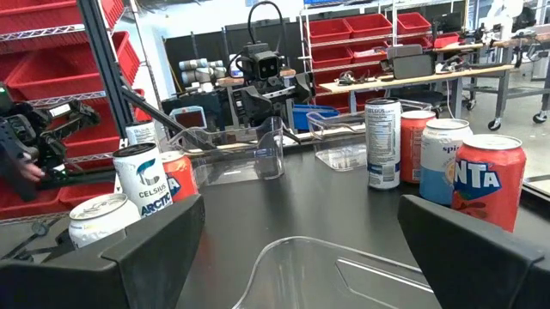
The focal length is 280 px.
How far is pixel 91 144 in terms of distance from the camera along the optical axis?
1671mm

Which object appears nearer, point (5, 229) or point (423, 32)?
point (5, 229)

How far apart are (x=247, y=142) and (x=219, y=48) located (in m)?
4.069

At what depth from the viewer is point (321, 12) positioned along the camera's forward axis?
3.695m

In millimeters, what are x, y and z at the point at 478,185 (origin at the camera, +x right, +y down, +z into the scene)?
(228, 33, 312)

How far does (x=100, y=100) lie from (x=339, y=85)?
2374 mm

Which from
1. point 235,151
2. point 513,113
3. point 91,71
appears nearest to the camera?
point 235,151

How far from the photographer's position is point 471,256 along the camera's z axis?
72 millimetres

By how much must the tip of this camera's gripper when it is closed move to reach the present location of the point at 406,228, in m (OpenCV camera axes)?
(0.037, 0.008, -0.008)

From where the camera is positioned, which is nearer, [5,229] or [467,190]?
[467,190]

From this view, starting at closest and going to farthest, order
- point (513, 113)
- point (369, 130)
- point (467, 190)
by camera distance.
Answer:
point (467, 190), point (369, 130), point (513, 113)

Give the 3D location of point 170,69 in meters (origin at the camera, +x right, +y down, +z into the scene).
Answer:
(-1.649, -1.344, 4.296)

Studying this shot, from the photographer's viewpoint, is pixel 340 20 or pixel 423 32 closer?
pixel 340 20

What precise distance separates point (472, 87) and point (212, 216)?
14.136 feet

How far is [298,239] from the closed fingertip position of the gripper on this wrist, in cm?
30.1

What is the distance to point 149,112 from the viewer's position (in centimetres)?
71.0

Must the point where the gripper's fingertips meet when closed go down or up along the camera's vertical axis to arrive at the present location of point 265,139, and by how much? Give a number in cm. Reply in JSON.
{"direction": "up", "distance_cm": 5.6}

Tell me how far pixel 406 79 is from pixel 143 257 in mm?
3045

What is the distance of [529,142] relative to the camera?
269.3cm

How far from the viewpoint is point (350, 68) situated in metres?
3.437

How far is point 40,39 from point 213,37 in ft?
9.885

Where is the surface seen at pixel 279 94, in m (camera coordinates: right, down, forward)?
(0.006, -0.128, 0.579)

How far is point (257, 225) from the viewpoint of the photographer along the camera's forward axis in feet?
1.458

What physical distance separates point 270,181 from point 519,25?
3711 mm

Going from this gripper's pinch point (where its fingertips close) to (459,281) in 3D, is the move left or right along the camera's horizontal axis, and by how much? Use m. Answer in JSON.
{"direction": "right", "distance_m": 0.040}

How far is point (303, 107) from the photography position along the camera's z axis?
10.396 feet

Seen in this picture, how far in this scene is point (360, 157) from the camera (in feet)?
2.147
